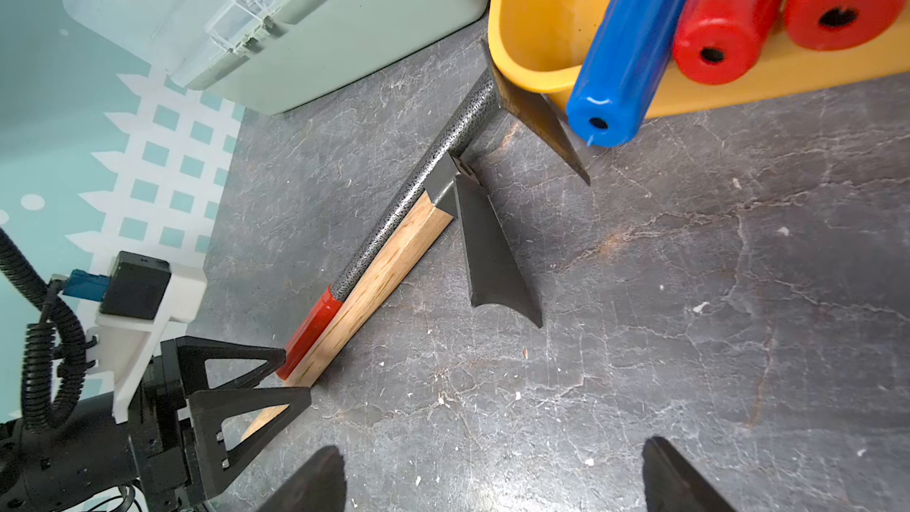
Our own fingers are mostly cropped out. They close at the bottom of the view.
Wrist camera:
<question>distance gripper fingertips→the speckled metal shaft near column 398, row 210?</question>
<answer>233mm</answer>
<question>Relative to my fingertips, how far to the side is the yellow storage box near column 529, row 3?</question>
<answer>Right 22mm</answer>
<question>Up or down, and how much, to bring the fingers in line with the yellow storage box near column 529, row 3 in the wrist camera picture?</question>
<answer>Up 119mm</answer>
